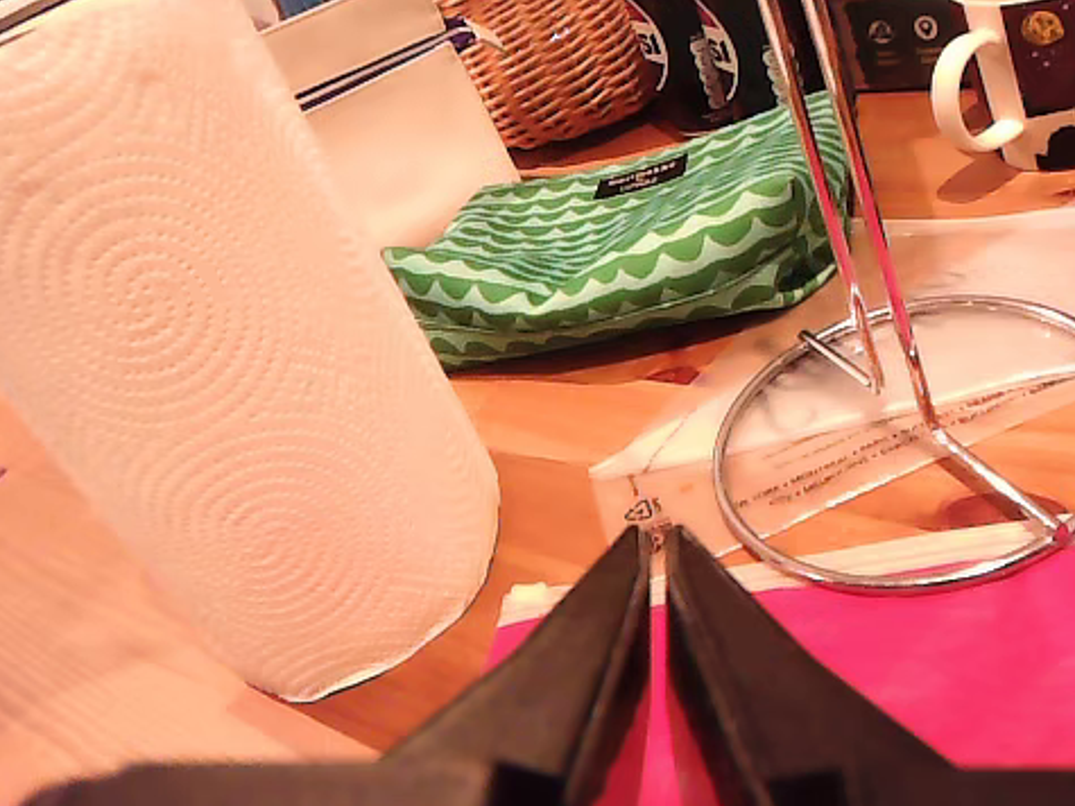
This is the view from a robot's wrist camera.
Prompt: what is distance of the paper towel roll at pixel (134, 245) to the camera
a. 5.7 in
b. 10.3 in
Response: b. 10.3 in

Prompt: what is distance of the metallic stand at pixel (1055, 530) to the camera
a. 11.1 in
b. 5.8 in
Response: a. 11.1 in

